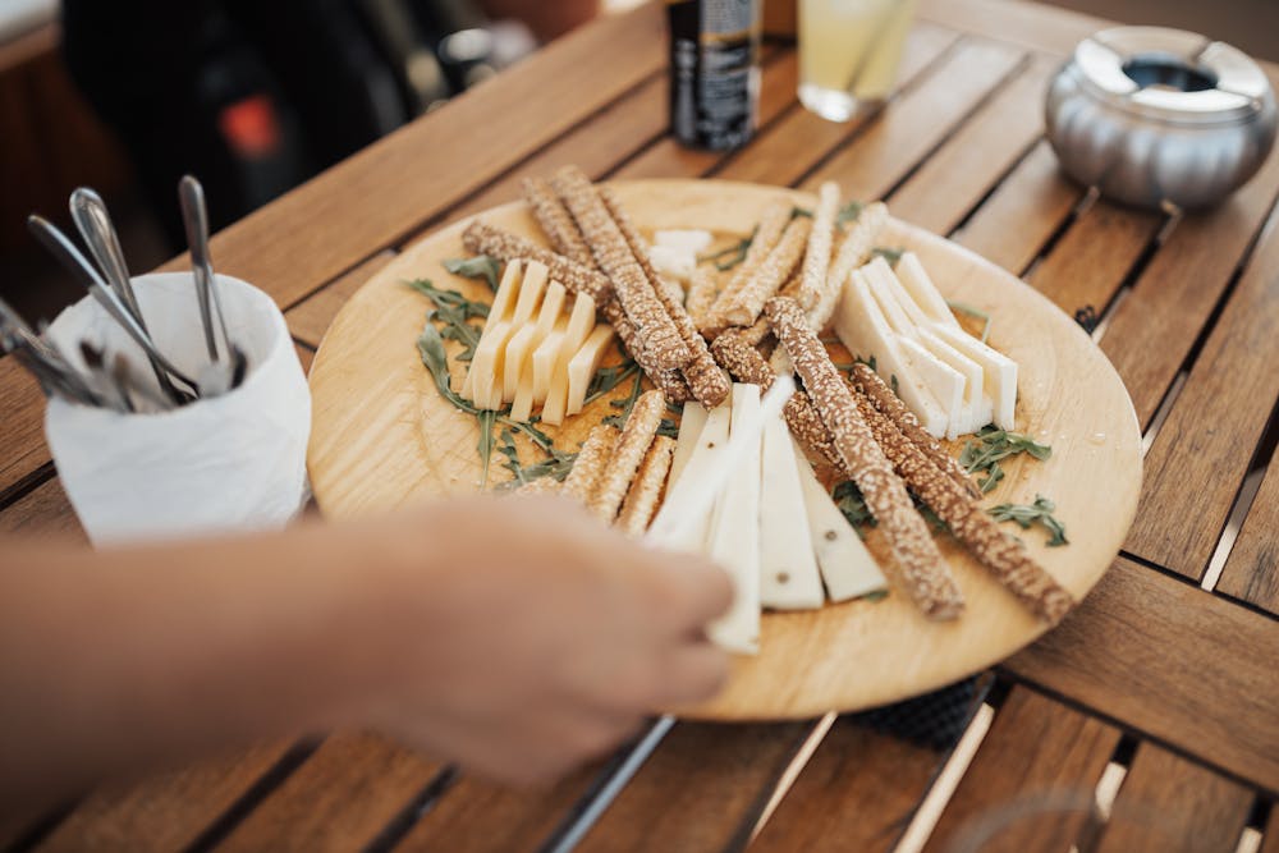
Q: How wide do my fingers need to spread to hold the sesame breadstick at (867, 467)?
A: Approx. 1.5 cm
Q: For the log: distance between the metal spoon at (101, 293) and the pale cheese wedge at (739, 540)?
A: Approx. 25.2 cm
